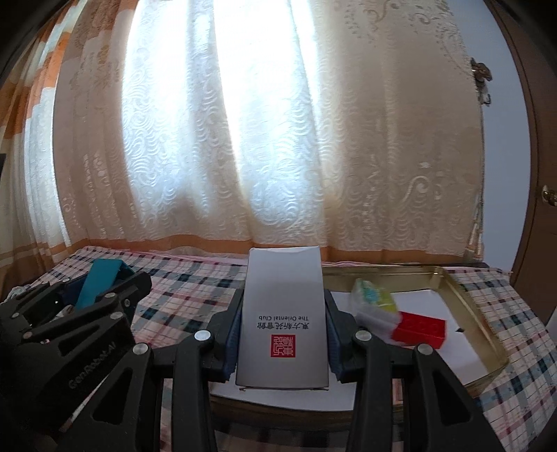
- What's the camera's distance to pixel (221, 289)? (Unit: cm) No need to be exact.
- About 33 cm from the camera.
- For this image, determine the depth of the red block at (419, 329). (Unit: cm) No need to be exact.
- Close to 18 cm.
- What's farther from the viewpoint: pixel (111, 321) or pixel (347, 407)?
- The more distant is pixel (347, 407).
- Looking at this photo, is pixel (281, 231) or pixel (336, 131) farther from where the picture was taken?
- I think pixel (281, 231).
- So how far away from us is pixel (301, 190) in this picture? (Unit: cm) No need to be exact.
- I'd say 34 cm.
- i need the depth for pixel (307, 95)
(Unit: cm) No need to be exact.
- Somewhere near 28 cm.
- I'm wondering how far the red block at (419, 329) is from pixel (111, 321). (Unit: cm) No need to be exact.
- The distance is about 26 cm.
- Using depth, how far is pixel (221, 289) from pixel (307, 95)? (Unit: cm) No need to be exact.
- It's about 34 cm.
